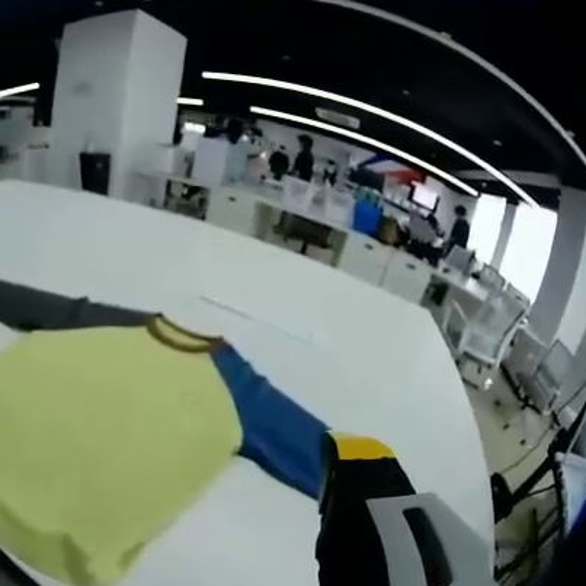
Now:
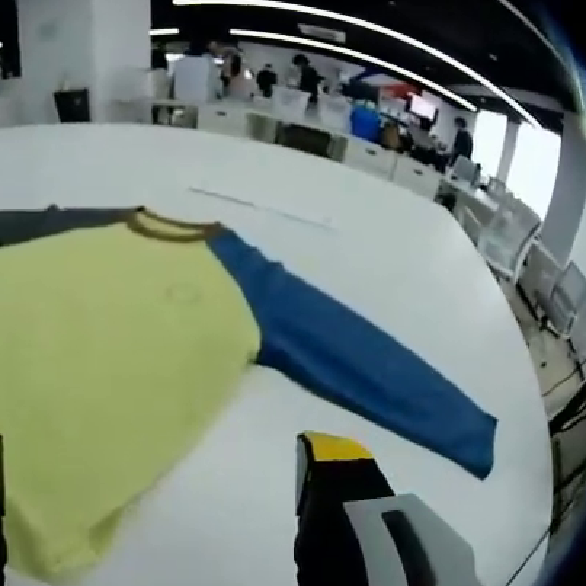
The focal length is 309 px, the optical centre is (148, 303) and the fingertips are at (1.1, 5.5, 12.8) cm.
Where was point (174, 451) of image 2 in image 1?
[177, 508]
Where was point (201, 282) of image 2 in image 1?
[202, 388]
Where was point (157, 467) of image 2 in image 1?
[164, 516]
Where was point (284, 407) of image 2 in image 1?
[257, 489]
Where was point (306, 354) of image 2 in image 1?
[277, 451]
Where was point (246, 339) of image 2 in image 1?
[232, 436]
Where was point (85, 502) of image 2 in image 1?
[117, 536]
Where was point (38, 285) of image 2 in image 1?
[76, 375]
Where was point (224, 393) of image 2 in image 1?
[212, 473]
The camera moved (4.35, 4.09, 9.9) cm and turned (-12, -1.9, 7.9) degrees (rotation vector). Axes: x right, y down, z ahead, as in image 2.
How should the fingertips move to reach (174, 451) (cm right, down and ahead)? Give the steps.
Same point in image 1: (177, 508)
Lens distortion: too large to triangulate
Depth by eye ≈ 18.2 cm
Right of the camera ≈ 1.7 cm
Down from the camera ≈ 9.5 cm
Offset = (right, down, depth) − fingertips = (1.7, 9.5, 18.2) − (1.1, 5.5, 12.8) = (0.6, 4.0, 5.4) cm
Between the fingers? no
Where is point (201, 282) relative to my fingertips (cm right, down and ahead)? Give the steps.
Same point in image 1: (202, 388)
Lens distortion: too large to triangulate
Depth by eye ≈ 31.8 cm
Right of the camera = (x − centre x) × depth / focal length = (201 − 148) × 31.8 / 309 = 5.5 cm
Down from the camera = (y − centre y) × depth / focal length = (282 − 303) × 31.8 / 309 = -2.2 cm
Offset = (right, down, depth) − fingertips = (5.5, -2.2, 31.8) − (1.1, 5.5, 12.8) = (4.4, -7.7, 19.0) cm
Between the fingers? no
